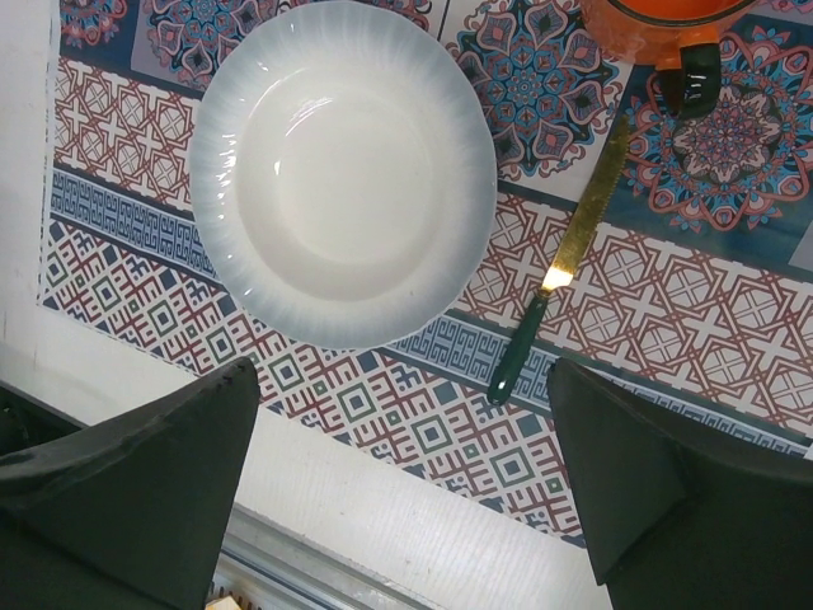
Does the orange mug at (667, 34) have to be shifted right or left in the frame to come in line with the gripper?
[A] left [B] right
[A] left
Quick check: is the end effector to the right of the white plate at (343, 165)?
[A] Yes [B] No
[A] Yes
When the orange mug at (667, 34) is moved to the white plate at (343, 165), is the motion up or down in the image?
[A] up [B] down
[B] down
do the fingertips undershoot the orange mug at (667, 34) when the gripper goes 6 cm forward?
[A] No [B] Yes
[B] Yes
